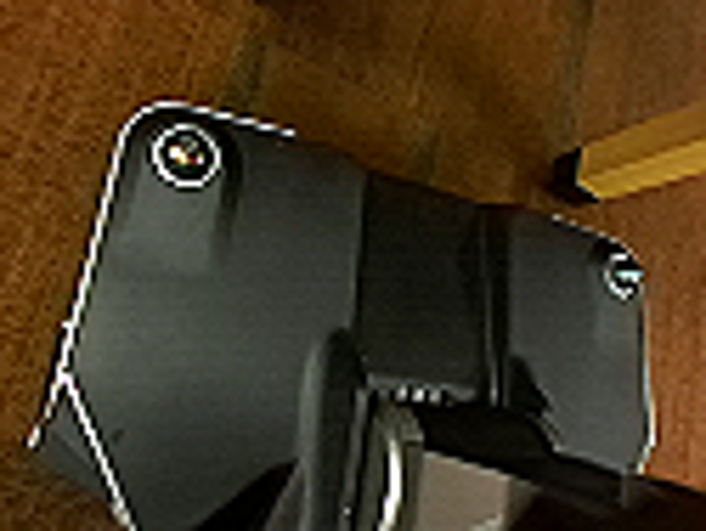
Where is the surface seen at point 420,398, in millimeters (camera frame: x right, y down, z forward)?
(69, 134, 515)

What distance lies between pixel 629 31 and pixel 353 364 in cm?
116.1

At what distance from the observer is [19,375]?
62.8 cm

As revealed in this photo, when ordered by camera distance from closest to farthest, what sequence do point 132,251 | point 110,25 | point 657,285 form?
point 132,251 < point 110,25 < point 657,285

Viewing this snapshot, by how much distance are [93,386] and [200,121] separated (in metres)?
0.240

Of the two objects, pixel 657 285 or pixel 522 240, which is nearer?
pixel 522 240

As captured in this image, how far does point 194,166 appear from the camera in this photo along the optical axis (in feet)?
1.491

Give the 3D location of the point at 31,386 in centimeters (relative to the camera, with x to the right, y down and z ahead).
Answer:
(-38.2, 14.5, 63.0)

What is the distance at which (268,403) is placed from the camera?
17.73 inches

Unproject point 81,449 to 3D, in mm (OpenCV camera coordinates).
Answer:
(-207, 141, 403)

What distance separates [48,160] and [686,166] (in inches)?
36.75

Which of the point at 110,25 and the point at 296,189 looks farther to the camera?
the point at 110,25

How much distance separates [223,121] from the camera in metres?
0.479

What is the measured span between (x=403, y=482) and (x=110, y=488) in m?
0.224

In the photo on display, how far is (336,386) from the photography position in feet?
1.483

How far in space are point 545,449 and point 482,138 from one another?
26.45 inches

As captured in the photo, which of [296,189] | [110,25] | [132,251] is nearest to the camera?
[132,251]

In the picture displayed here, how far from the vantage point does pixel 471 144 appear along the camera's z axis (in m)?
0.949

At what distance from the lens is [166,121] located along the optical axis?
45.7 cm

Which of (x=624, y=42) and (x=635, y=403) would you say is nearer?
(x=635, y=403)

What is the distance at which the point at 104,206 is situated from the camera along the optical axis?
0.430 m

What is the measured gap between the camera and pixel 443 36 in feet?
3.108

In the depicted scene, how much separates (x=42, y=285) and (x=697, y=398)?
131.3 centimetres
